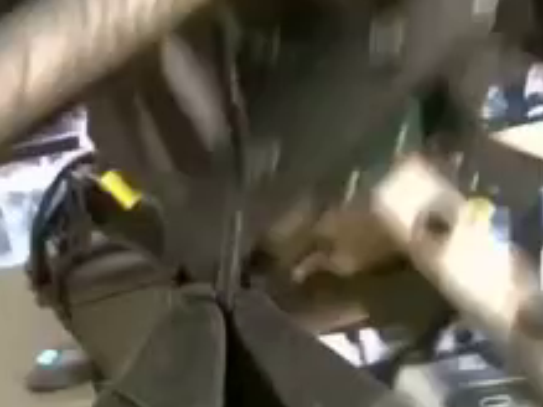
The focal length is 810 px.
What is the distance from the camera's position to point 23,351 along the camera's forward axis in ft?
3.378

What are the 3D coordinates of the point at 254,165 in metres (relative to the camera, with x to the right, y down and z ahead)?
(-0.003, -0.006, 0.125)

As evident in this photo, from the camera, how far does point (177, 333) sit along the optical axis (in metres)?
0.090

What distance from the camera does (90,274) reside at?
0.493 metres

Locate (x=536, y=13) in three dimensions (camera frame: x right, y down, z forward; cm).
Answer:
(4.7, -3.5, 15.4)

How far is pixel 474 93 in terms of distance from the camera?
13.8cm

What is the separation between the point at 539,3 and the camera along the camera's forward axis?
0.153 m

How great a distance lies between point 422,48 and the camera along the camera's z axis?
0.122m

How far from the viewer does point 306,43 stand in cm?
12.5

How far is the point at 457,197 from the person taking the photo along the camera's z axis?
13.4cm

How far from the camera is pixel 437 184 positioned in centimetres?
13.4

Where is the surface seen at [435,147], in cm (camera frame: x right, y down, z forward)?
(2.6, -0.9, 13.4)
